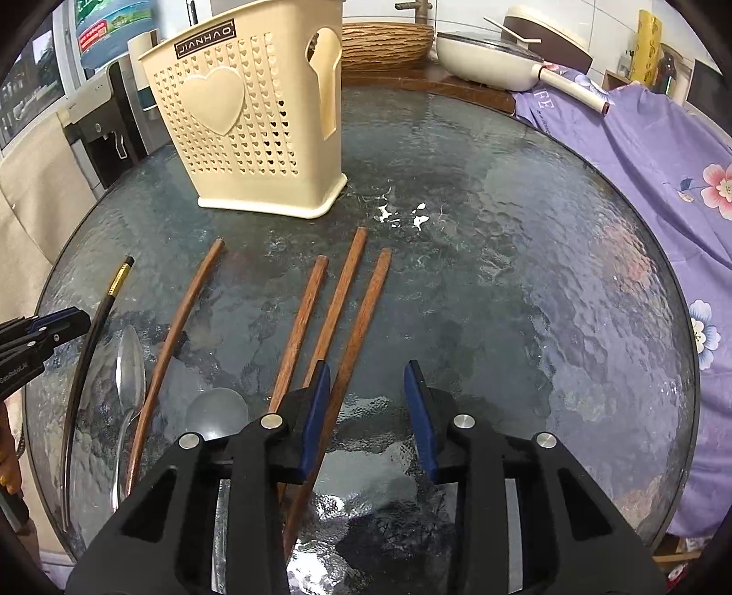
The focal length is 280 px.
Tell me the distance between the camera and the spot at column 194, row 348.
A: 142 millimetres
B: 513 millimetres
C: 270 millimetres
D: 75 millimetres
A
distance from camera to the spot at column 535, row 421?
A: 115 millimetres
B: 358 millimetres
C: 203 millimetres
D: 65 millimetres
A
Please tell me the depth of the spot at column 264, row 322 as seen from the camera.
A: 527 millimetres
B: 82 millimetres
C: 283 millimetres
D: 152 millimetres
D
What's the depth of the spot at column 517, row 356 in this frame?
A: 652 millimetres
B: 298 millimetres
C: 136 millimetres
C
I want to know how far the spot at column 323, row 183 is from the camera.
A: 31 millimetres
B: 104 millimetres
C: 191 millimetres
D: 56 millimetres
C
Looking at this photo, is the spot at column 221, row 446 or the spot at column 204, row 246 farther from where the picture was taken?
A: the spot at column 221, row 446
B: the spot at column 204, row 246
B
